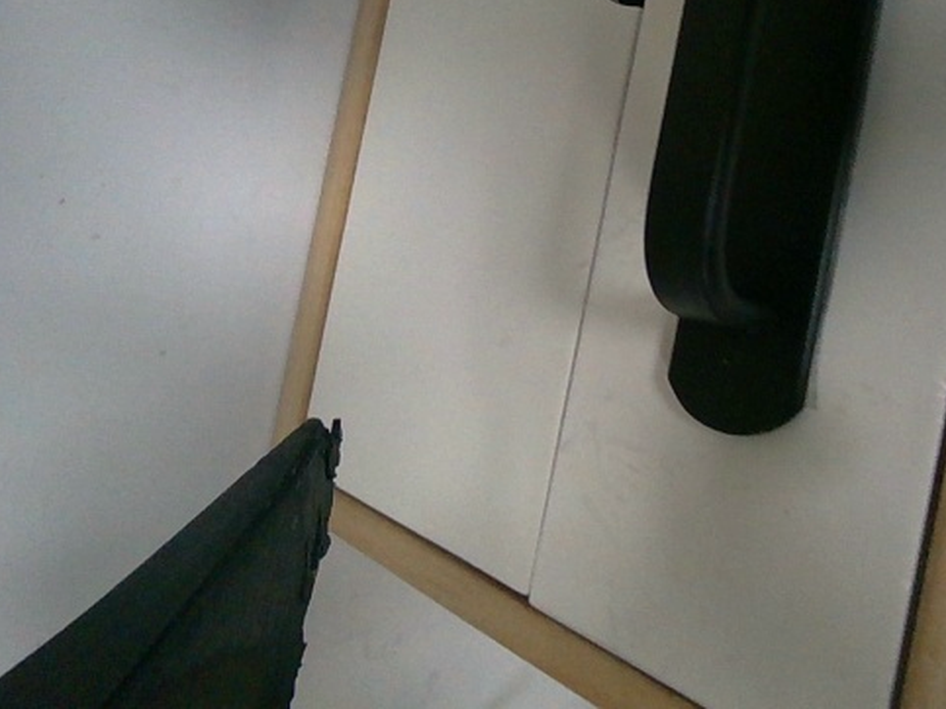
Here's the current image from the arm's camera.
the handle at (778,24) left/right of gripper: Right.
